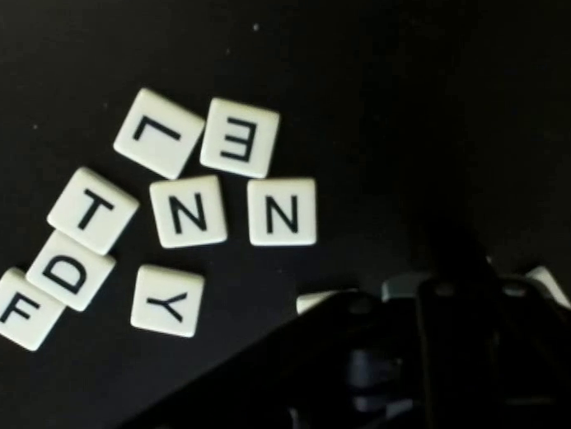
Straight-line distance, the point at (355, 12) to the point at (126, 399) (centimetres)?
Roughly 13.2 centimetres
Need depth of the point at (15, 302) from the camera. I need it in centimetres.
Roughly 18.1 centimetres
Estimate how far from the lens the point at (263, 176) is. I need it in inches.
Roughly 6.5 inches
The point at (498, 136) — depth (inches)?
Roughly 6.3 inches
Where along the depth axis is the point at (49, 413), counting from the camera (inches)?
Roughly 7.6 inches
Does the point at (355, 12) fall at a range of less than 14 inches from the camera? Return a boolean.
True
